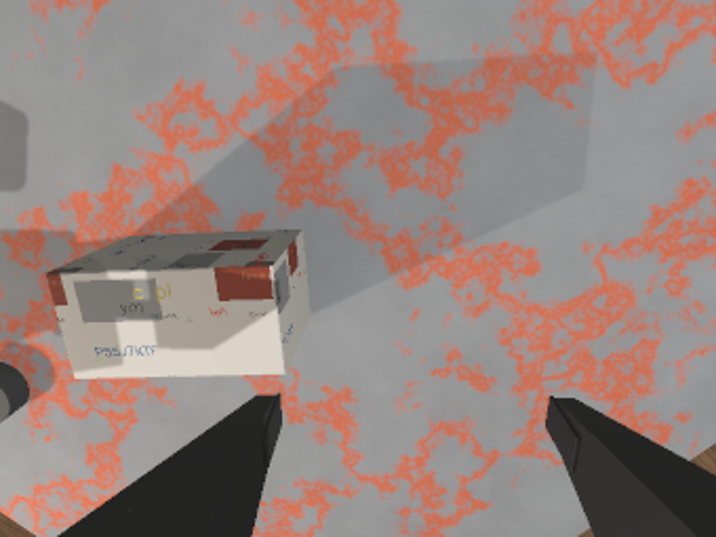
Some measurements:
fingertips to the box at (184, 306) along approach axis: 15 centimetres
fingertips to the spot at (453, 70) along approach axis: 24 centimetres
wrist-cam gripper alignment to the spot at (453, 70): Right: 4 centimetres and up: 9 centimetres
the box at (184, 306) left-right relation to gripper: Left
